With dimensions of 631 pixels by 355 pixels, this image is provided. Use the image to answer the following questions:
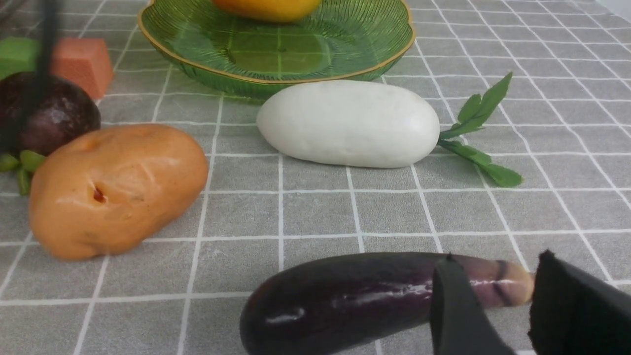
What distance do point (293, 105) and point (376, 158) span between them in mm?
66

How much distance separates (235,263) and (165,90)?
194 mm

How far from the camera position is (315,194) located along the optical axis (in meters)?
0.299

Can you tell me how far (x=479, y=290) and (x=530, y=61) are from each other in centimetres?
32.0

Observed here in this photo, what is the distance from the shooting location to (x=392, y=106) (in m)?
0.292

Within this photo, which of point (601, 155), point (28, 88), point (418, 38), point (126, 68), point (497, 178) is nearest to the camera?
point (28, 88)

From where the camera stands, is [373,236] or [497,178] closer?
[373,236]

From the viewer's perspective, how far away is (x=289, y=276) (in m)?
0.204

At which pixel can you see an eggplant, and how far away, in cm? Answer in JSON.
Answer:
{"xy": [355, 296], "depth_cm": 19.5}

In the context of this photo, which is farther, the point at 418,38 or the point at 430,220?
the point at 418,38

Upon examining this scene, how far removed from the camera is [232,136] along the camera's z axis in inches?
13.33

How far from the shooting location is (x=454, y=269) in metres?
0.107

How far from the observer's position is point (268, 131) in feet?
1.015

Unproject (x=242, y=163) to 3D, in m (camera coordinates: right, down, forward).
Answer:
(-0.059, -0.015, 0.317)

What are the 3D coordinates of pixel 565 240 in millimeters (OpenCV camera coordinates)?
(151, 34, 283)

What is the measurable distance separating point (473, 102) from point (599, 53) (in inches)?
9.43

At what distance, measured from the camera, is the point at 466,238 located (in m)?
0.279

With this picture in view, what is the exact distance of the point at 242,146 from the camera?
331 millimetres
